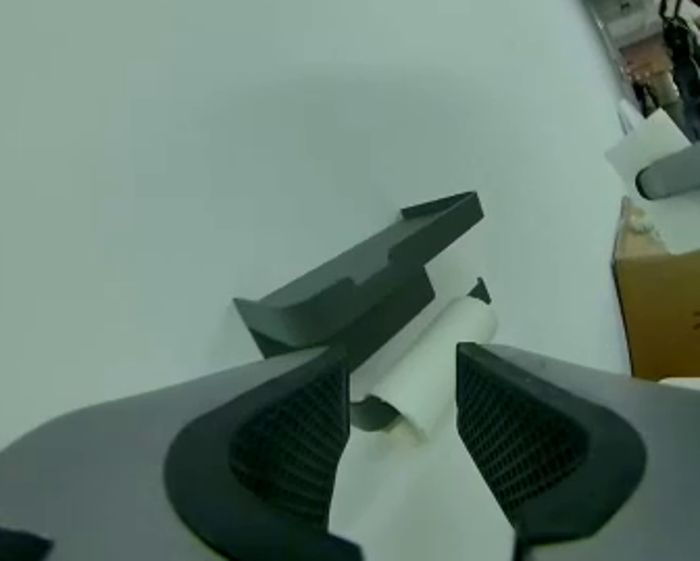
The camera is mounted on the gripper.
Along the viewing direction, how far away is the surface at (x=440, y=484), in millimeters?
332 millimeters.
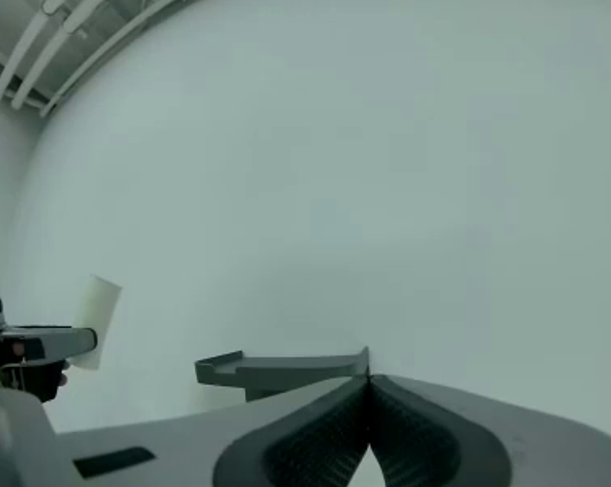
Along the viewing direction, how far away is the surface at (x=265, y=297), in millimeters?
336 millimeters.
